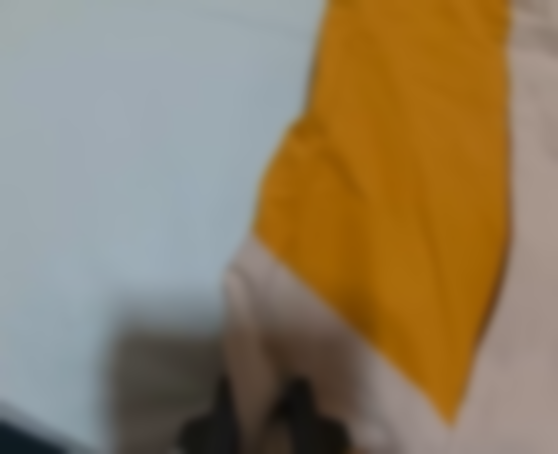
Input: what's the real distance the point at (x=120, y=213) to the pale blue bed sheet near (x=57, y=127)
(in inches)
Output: Around 2.2 inches.
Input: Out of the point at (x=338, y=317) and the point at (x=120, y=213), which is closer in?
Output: The point at (x=338, y=317) is closer.
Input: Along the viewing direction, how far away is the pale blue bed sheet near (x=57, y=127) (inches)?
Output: It's roughly 5.5 inches from the lens.
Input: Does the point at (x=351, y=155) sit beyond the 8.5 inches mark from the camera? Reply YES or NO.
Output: NO
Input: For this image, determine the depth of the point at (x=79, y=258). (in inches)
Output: That's 5.0 inches.
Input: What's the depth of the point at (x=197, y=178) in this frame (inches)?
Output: Estimated at 5.4 inches.
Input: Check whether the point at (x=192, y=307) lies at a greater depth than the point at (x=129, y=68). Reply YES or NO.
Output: NO
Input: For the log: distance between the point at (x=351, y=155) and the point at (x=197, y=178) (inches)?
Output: approx 2.3 inches
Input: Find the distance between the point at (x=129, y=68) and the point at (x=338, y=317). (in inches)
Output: Straight line: 5.5 inches.
